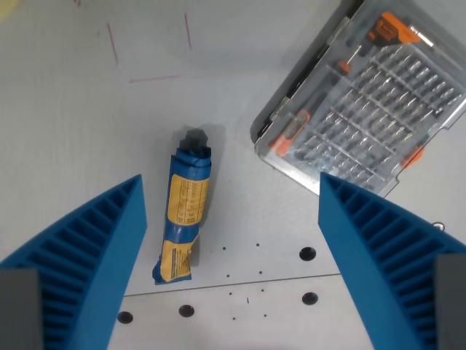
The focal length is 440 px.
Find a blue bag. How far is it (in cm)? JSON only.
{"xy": [184, 216], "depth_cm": 41.2}
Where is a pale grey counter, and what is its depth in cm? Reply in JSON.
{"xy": [87, 109], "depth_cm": 40.0}
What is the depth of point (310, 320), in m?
0.517
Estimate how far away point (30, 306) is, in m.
0.088
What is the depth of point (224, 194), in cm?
44.0
